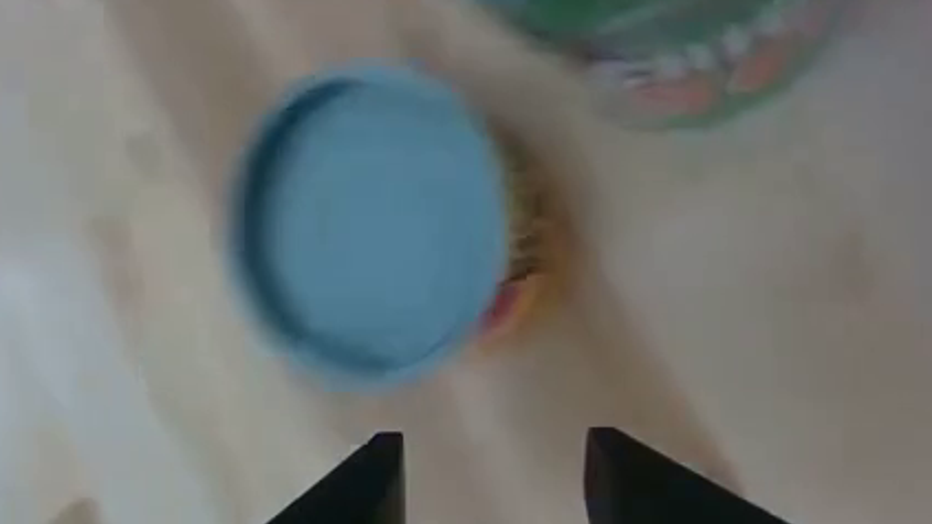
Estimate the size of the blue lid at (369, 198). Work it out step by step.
Real size ≈ 6.3 cm
Edge pixels: (369, 64), (369, 384)
Apparent size = 384 - 64 = 320 px
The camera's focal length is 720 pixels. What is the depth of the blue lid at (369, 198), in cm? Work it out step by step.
Depth = focal length × real size / apparent size = 720 × 6.3 / 320 = 14.2 cm
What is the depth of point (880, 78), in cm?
13.0
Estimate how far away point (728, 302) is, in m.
0.145
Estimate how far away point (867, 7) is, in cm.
13.0
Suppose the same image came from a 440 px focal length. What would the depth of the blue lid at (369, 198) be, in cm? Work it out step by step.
Depth = focal length × real size / apparent size = 440 × 6.3 / 320 = 8.7 cm
